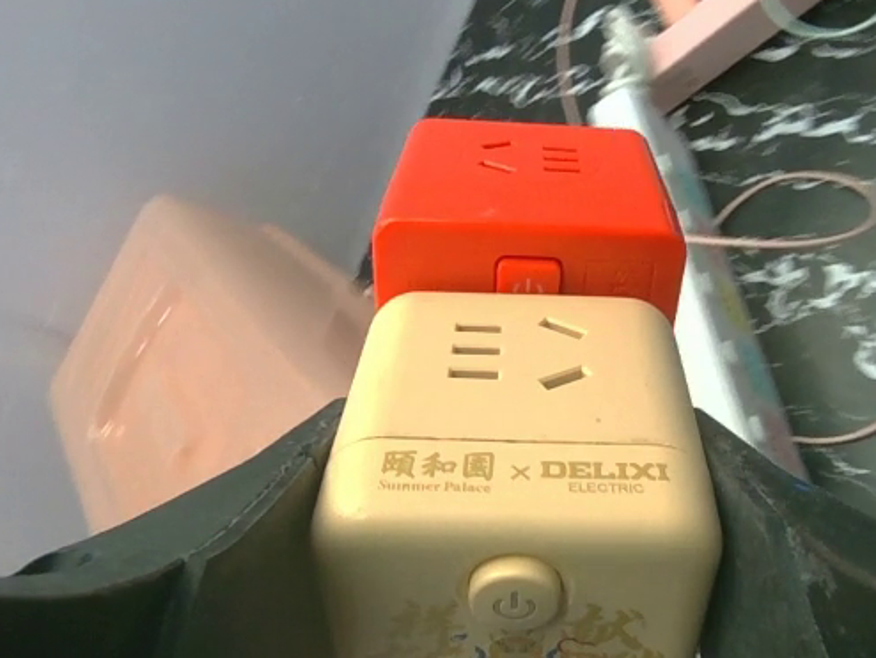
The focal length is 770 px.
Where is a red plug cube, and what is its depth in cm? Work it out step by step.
Position in the image: (525, 204)
Edges: (381, 210), (677, 225)
Size in the image = sqrt((677 - 381)^2 + (225 - 210)^2) = 296 px
Real size ≈ 5.4 cm
Depth = focal length * real size / size in the image = 770 * 5.4 / 296 = 14.0 cm
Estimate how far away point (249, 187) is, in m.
0.673
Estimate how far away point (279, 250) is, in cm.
59.1
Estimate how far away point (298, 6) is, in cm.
66.3
